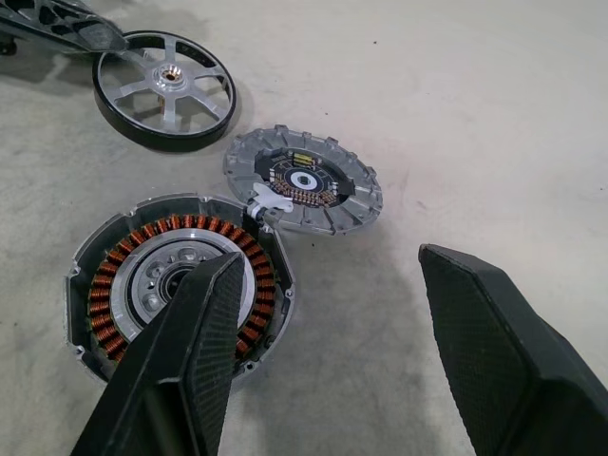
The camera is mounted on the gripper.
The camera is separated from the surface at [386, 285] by 19.6 centimeters.
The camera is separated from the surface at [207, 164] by 22.0 centimeters.
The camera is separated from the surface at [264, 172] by 21.1 centimeters.
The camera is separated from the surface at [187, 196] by 18.2 centimeters.
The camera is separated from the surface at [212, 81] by 25.6 centimeters.
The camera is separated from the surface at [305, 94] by 26.7 centimeters.
